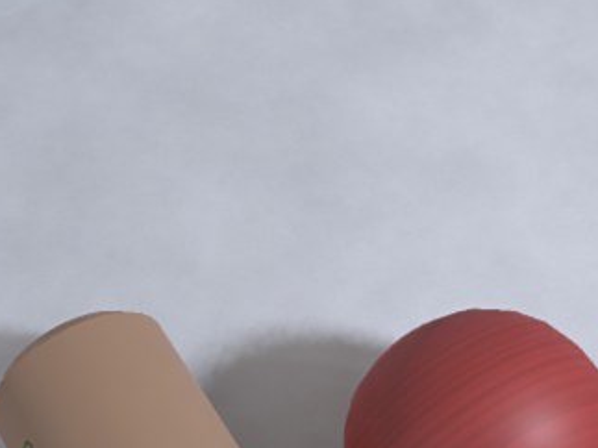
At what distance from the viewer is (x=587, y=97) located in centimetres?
53.2

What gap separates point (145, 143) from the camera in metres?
0.513

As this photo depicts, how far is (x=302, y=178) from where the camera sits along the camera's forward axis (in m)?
0.505

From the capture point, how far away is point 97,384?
38.2cm

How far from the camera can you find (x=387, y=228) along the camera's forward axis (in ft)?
1.619
